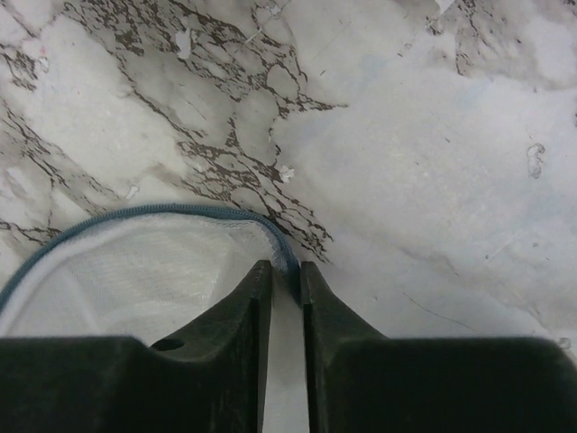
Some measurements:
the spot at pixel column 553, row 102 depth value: 127 mm
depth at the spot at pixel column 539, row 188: 136 mm
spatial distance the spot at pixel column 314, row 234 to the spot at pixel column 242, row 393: 83 mm
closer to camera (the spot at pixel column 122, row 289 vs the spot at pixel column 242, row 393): the spot at pixel column 242, row 393
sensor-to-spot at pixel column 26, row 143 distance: 147 mm
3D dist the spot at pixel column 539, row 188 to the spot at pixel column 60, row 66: 174 mm
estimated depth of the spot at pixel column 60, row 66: 138 mm
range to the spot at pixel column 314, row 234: 149 mm
